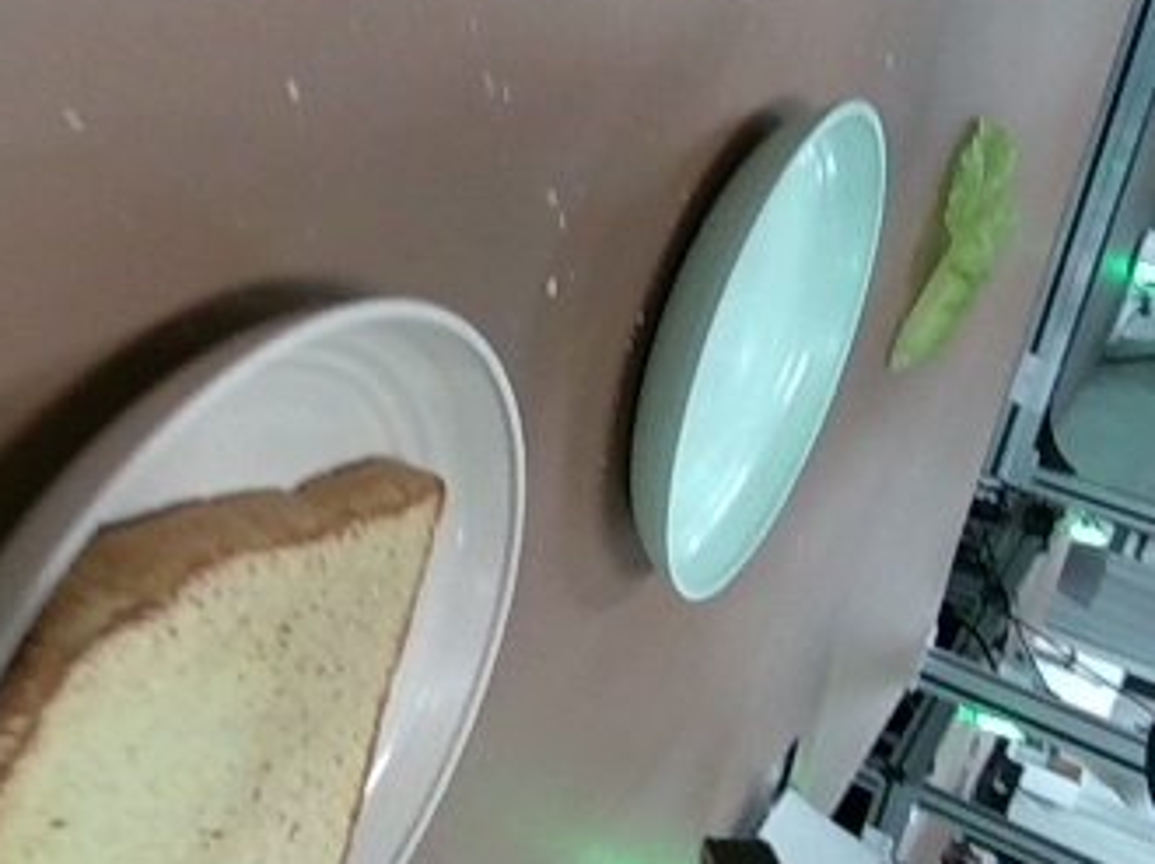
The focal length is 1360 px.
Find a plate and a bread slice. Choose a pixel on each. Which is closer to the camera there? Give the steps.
Plate: pixel (771, 288), depth ≈ 54.7 cm
Bread slice: pixel (155, 792), depth ≈ 26.6 cm
Depths: 26.6 < 54.7
Closer to the camera: bread slice
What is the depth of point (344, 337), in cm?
27.7
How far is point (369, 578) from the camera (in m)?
0.310
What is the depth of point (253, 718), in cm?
28.9
